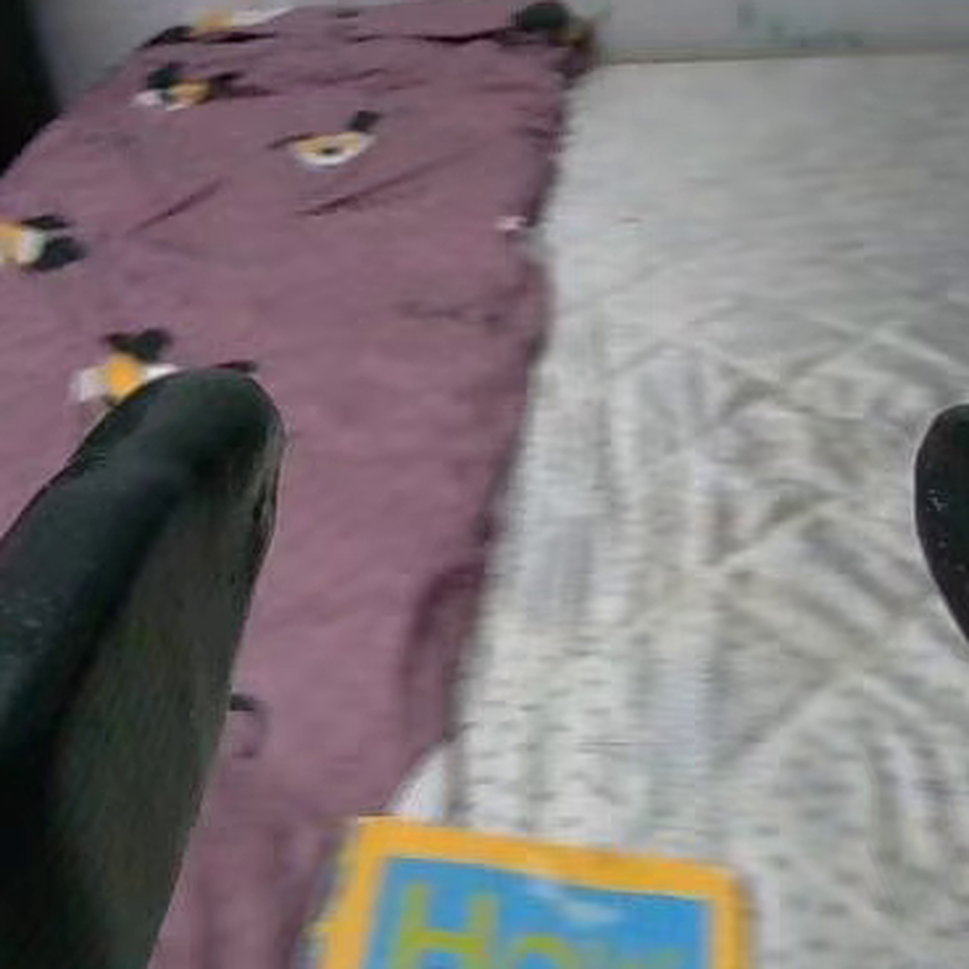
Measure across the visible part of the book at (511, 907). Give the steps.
Real span ≈ 16.5 cm
Opposite edges: (330, 907), (743, 907)
Span in pixels = 743 - 330 = 413 px
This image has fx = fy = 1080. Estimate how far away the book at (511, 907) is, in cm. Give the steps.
Depth = focal length × real span / span in pixels = 1080 × 16.5 / 413 = 43.1 cm
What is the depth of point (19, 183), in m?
1.13
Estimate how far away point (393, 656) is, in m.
0.52
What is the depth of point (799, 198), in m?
1.01
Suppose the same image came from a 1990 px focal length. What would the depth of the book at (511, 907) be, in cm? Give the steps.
Depth = focal length × real span / span in pixels = 1990 × 16.5 / 413 = 79.5 cm
